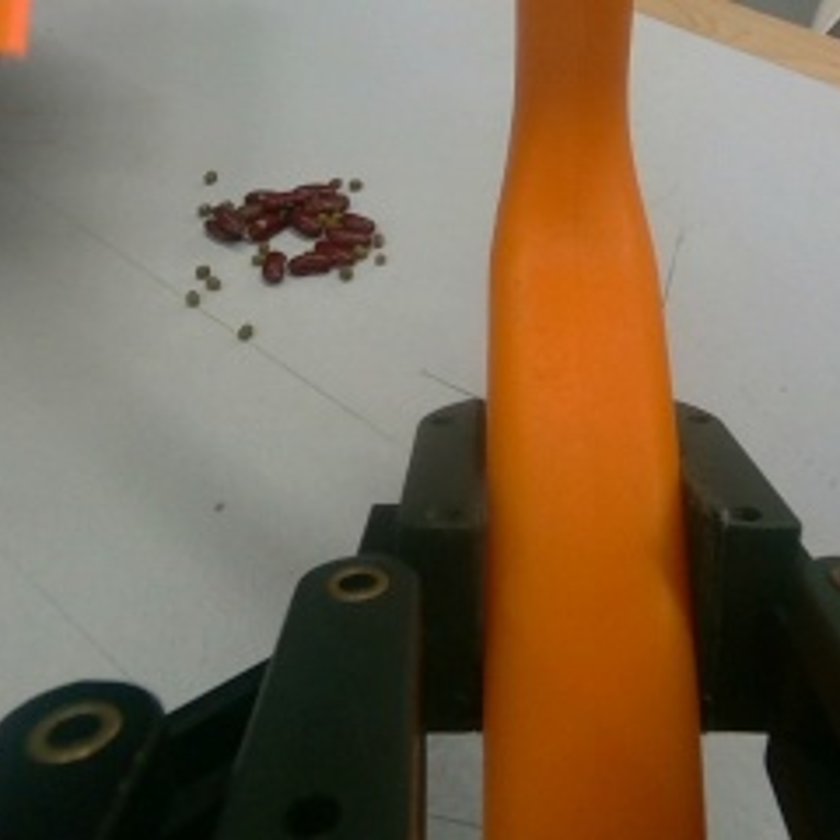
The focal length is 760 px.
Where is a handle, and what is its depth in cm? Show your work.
Pixel: (579, 351)
Opposite edges: (488, 419), (673, 419)
Span in the image = 673 - 488 = 185 px
True span ≈ 2.2 cm
Depth = focal length * true span / span in the image = 760 * 2.2 / 185 = 9.0 cm
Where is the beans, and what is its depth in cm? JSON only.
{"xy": [288, 222], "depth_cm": 28.3}
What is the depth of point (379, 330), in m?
0.255
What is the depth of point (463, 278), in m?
0.272
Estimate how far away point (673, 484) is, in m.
0.087
